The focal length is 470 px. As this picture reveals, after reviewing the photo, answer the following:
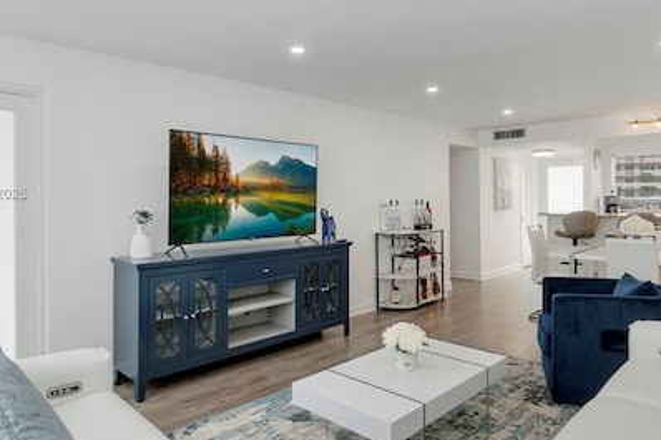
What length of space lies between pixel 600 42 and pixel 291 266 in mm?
2920

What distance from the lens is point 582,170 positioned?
30.0 feet

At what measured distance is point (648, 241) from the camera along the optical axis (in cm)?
402

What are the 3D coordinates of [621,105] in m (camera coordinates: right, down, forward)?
(3.37, -1.33, 5.29)

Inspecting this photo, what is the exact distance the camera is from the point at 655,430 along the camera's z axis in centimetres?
168

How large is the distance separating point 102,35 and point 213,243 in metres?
1.73

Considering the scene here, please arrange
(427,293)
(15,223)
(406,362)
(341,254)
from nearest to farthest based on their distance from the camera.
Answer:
(406,362), (15,223), (341,254), (427,293)

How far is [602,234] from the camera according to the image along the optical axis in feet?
19.8

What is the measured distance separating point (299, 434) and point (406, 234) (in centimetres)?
338

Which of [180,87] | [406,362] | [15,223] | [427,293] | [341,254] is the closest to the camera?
[406,362]

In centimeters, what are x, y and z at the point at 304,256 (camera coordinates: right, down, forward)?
(-22, 32, 425)

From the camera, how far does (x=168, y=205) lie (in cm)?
372

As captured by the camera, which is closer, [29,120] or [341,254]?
[29,120]

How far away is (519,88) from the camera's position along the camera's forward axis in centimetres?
454

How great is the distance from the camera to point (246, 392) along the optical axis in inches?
130

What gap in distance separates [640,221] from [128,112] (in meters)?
5.17

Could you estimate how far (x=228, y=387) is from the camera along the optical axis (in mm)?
3396

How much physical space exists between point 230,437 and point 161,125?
93.7 inches

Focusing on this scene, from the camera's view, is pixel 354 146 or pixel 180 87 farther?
pixel 354 146

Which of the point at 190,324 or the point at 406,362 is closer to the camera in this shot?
the point at 406,362

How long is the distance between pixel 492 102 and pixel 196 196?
11.1ft

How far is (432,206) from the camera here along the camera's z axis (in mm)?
6467

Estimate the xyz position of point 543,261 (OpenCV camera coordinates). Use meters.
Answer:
(2.36, 0.45, 5.17)
